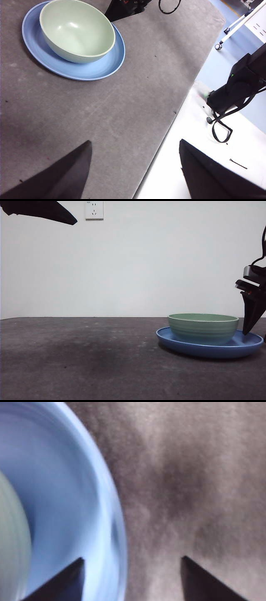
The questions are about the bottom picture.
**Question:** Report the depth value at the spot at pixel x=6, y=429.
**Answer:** From the viewpoint of this photo, the spot at pixel x=6, y=429 is 6.5 in away.

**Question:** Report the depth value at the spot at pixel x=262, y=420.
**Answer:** From the viewpoint of this photo, the spot at pixel x=262, y=420 is 4.9 in away.

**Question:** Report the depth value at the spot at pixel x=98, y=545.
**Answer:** From the viewpoint of this photo, the spot at pixel x=98, y=545 is 5.9 in away.

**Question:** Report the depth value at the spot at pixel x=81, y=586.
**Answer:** From the viewpoint of this photo, the spot at pixel x=81, y=586 is 4.5 in away.

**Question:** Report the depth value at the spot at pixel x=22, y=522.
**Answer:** From the viewpoint of this photo, the spot at pixel x=22, y=522 is 5.4 in away.

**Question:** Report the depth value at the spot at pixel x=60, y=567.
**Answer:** From the viewpoint of this photo, the spot at pixel x=60, y=567 is 6.3 in away.

